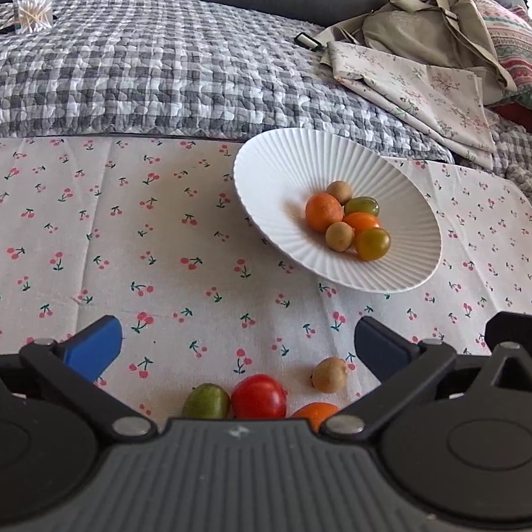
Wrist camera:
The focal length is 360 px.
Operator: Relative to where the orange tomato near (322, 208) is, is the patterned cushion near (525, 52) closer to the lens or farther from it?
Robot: farther
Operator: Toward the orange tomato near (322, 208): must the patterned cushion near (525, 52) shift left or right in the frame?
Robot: left
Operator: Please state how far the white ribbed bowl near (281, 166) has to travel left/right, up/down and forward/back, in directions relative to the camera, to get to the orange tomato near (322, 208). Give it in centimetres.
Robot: 3.1 to the right, 4.6 down and 4.4 back
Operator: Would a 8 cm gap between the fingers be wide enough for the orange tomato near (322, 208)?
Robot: yes
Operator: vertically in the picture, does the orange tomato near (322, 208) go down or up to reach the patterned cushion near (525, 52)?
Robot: up
